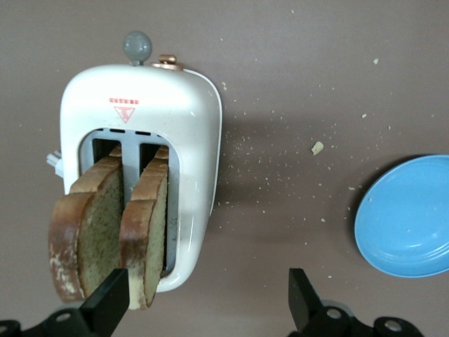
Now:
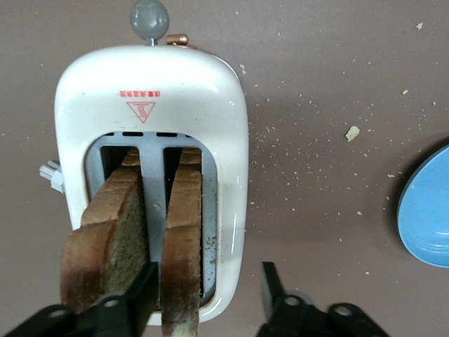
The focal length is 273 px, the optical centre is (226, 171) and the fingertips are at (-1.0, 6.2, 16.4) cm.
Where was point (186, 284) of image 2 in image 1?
[137, 238]
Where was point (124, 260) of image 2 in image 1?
[100, 224]
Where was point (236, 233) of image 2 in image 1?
[195, 218]
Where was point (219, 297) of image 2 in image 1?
[178, 269]
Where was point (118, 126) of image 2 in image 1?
[106, 124]
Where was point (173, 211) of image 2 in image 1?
[137, 189]
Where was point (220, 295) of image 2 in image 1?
[179, 268]
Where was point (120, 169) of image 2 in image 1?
[106, 158]
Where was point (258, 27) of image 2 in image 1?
[239, 52]
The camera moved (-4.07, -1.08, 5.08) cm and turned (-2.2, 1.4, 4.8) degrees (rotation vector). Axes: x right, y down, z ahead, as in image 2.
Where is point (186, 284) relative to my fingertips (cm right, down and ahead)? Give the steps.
Match in image 1: (137, 238)
Lens distortion: small
With the camera's turn undone = (137, 238) rotated by (2.2, -1.4, -4.8) degrees = (136, 235)
Parallax in x = 136 - 186 = -50 px
Pixels from centre = 136 - 226 = -90 px
Depth = (focal length * move right - pixels from centre * move ahead) / parallax = (273 * (-4.07) - (-90) * 5.08) / (-50) = (-1111.11 - (-457.2)) / (-50) = -653.91 / (-50) = 13.1 cm
Right of the camera = (x - centre x) * depth / focal length = (186 - 226) * 13.1 / 273 = -1.9 cm
Down from the camera = (y - centre y) * depth / focal length = (284 - 171) * 13.1 / 273 = 5.4 cm
Offset = (right, down, depth) - fingertips = (-1.9, 5.4, 13.1) - (-1.0, 6.2, 16.4) = (-0.9, -0.8, -3.3) cm
Is that point where the fingertips would close? maybe
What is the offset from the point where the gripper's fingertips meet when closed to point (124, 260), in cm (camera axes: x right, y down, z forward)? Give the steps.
Match in image 1: (100, 224)
Lens distortion: small
With the camera's turn undone = (100, 224) rotated by (2.2, -1.4, -4.8) degrees = (97, 224)
Parallax in y = 224 - 260 = -36 px
Pixels from centre = 224 - 171 = 53 px
Depth = (focal length * move down - pixels from centre * move ahead) / parallax = (273 * (-1.08) - 53 * 5.08) / (-36) = (-294.84 - 269.24) / (-36) = -564.08 / (-36) = 15.7 cm
Right of the camera = (x - centre x) * depth / focal length = (124 - 226) * 15.7 / 273 = -5.9 cm
Down from the camera = (y - centre y) * depth / focal length = (260 - 171) * 15.7 / 273 = 5.1 cm
Offset = (right, down, depth) - fingertips = (-5.9, 5.1, 15.7) - (-1.0, 6.2, 16.4) = (-4.9, -1.1, -0.7) cm
Is that point where the fingertips would close? maybe
